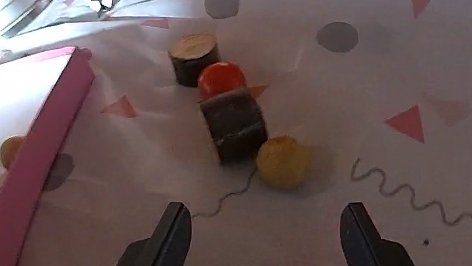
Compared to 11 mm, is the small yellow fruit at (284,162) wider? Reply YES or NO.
YES
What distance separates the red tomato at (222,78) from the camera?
206 mm
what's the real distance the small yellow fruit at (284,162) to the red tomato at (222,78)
72 mm
